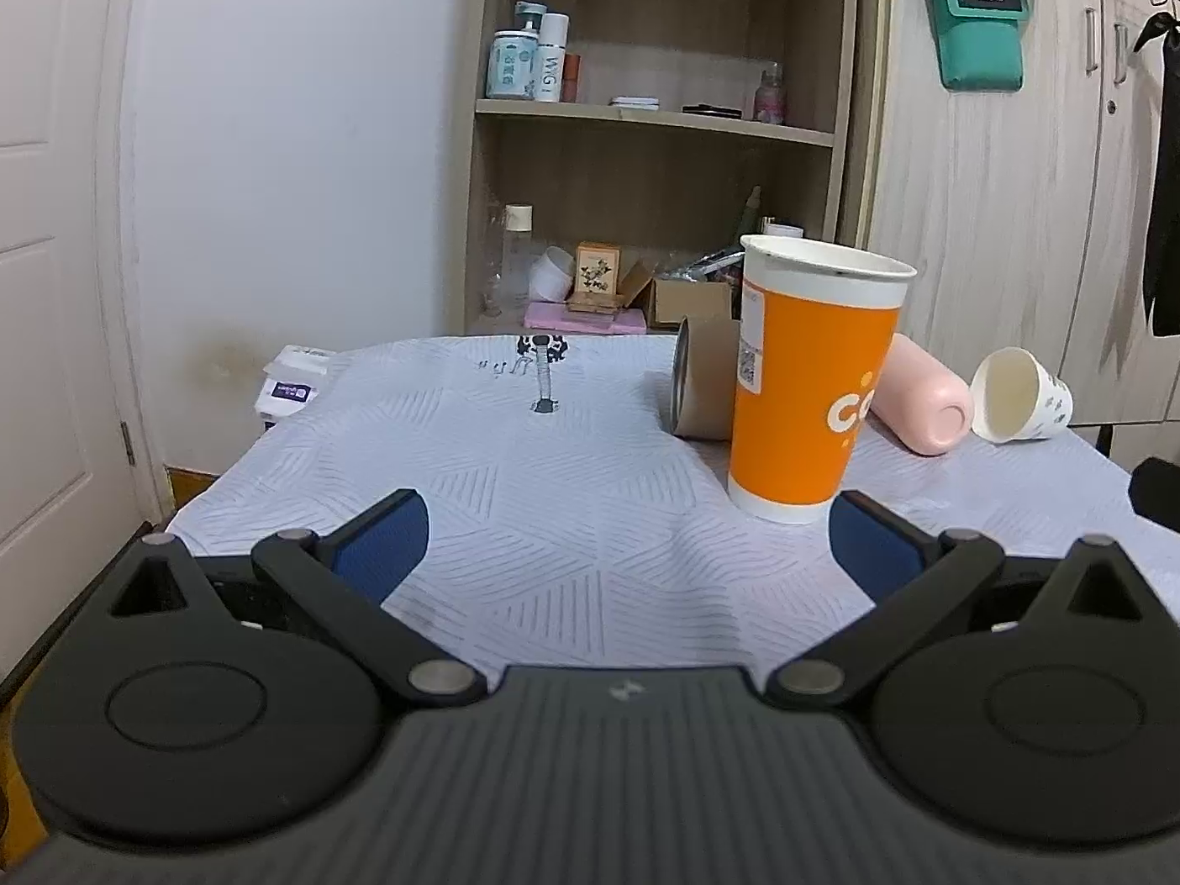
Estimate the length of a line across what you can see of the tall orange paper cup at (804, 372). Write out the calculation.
Actual span ≈ 15.2 cm
Edge pixels: (775, 522), (831, 243)
Span in pixels = √((831 − 775)² + (522 − 243)²) = 285 px
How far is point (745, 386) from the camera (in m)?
0.304
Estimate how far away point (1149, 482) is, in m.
0.140
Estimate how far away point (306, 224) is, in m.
1.118
